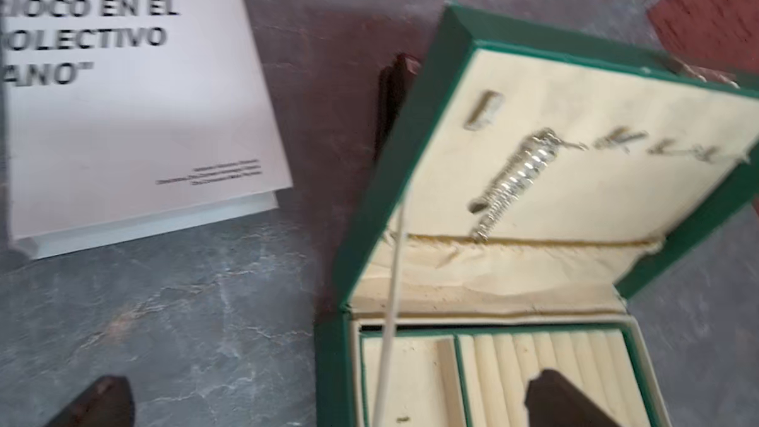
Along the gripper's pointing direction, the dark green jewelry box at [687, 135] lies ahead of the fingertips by 14.2 cm.
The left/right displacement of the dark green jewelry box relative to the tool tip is 19.0 cm right.
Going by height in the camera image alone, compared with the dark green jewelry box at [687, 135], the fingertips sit lower.
